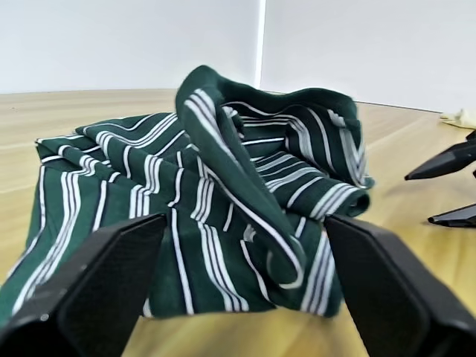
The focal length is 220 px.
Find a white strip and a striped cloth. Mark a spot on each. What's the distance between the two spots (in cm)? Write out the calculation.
White strip: pixel (187, 295), depth ≈ 10.5 cm
Striped cloth: pixel (245, 169), depth ≈ 11.5 cm
Gap in the image plane ≈ 6.6 cm
Depth gap = 11.5 − 10.5 = 1.0 cm
Straight-line distance = √(gap in the image plane² + depth gap²) = √(6.6² + 1.0²) = 6.7 cm
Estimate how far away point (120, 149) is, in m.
0.177
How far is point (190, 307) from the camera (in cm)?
10.2
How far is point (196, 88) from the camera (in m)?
0.120
